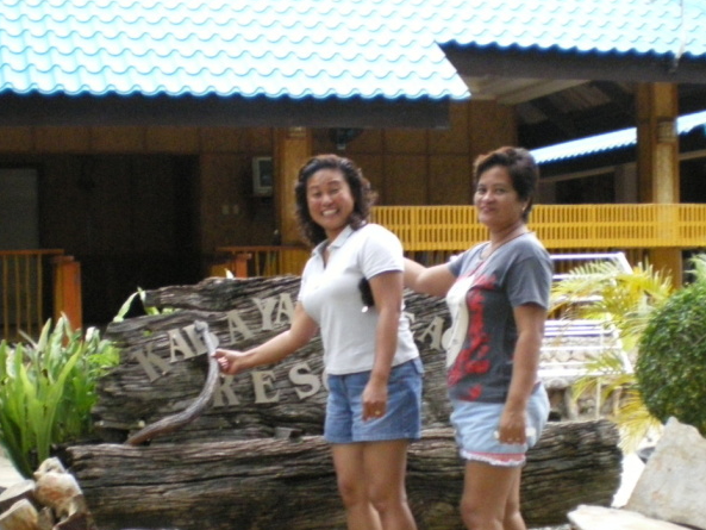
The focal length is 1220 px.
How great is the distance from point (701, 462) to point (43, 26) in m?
7.91

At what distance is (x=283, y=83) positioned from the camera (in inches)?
409

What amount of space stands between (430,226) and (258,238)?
359 cm

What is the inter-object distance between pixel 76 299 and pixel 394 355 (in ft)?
21.3

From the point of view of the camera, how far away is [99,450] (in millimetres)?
4493

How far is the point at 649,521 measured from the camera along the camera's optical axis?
14.9 feet

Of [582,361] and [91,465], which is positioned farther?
[582,361]

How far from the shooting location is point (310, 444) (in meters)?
4.82

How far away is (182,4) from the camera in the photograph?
38.0 ft

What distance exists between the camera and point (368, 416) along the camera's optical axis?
4.10 meters

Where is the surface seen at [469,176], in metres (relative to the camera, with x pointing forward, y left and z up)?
(15.02, -1.41, 1.07)

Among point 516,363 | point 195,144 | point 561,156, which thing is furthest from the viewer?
point 561,156

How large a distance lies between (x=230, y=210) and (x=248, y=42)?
12.0ft

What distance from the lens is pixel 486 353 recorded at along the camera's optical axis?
403cm

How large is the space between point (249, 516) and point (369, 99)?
6.42 metres

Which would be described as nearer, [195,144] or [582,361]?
[582,361]

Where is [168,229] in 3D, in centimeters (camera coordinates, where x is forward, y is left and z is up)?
(1657, 252, 49)

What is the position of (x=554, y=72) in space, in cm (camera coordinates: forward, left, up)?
(1170, -188, 181)

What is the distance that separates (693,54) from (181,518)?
885 centimetres

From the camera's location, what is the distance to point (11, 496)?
4.14m

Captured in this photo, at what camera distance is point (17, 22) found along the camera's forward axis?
10.8m

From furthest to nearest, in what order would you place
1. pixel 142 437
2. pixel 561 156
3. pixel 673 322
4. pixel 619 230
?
1. pixel 561 156
2. pixel 619 230
3. pixel 673 322
4. pixel 142 437

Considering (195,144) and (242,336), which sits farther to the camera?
(195,144)
